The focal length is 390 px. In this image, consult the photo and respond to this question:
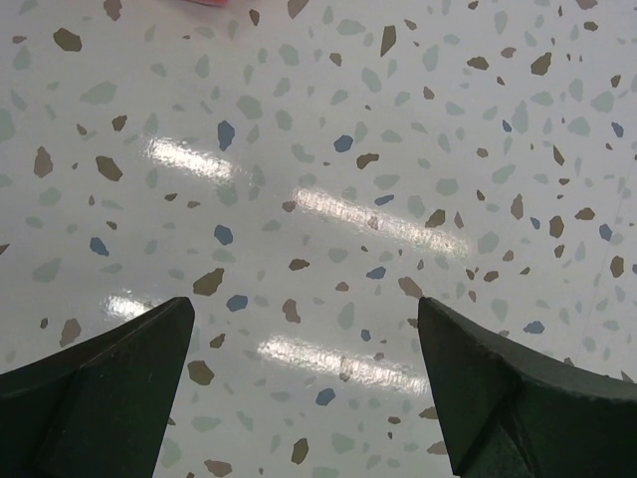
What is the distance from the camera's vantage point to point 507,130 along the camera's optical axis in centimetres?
32.1

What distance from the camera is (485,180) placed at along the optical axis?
31.9 cm

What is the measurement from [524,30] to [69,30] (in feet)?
1.153

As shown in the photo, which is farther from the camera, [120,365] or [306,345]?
[306,345]

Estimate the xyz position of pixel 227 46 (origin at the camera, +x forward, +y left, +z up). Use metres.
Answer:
(0.284, 0.072, 0.145)

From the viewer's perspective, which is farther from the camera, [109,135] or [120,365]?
[109,135]

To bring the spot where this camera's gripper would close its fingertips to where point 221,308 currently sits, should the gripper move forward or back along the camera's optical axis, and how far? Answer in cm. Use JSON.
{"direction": "forward", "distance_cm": 13.8}

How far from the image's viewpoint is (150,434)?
11.1 centimetres

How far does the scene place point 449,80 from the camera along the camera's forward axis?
0.313 metres

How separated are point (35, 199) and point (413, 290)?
283 mm

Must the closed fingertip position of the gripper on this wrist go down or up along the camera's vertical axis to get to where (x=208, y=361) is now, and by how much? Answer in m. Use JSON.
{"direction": "down", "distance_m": 0.064}

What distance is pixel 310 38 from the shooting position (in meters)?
0.294

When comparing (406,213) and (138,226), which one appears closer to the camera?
(138,226)

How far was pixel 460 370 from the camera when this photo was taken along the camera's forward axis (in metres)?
0.105

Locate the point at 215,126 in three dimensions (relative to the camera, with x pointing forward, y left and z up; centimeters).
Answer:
(28.4, 8.0, 8.5)

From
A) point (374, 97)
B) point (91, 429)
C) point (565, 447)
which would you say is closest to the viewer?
point (565, 447)

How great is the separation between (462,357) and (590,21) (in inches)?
14.71

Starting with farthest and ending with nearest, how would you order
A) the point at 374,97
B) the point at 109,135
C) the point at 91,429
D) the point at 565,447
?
1. the point at 374,97
2. the point at 109,135
3. the point at 91,429
4. the point at 565,447

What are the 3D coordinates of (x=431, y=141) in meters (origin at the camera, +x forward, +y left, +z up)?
(0.311, -0.085, 0.080)

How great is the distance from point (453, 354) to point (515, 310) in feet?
0.817

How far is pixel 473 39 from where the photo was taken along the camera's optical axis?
31.5 cm

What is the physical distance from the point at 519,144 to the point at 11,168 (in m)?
0.384

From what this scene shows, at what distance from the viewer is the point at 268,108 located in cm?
29.0

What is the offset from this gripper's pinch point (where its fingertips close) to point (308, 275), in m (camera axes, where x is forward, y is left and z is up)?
(0.148, 0.005, -0.001)

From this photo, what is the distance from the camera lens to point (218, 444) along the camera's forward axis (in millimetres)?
287

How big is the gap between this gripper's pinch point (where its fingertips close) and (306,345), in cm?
15.8

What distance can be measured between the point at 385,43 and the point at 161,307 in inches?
10.61
